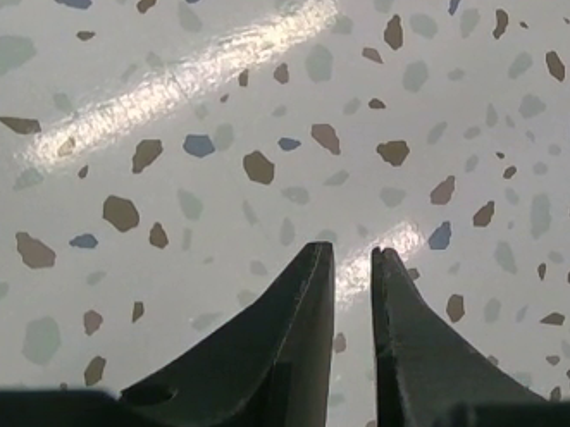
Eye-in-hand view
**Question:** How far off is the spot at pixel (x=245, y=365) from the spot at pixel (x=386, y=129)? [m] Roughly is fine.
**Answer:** 0.30 m

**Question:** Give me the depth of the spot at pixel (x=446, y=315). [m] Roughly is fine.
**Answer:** 0.38 m

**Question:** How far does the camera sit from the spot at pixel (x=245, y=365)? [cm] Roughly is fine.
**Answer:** 8 cm

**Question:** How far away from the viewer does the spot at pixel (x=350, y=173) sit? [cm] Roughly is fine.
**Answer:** 37 cm

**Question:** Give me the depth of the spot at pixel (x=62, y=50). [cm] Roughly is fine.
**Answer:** 33 cm

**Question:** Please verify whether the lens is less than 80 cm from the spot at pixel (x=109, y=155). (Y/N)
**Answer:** Y

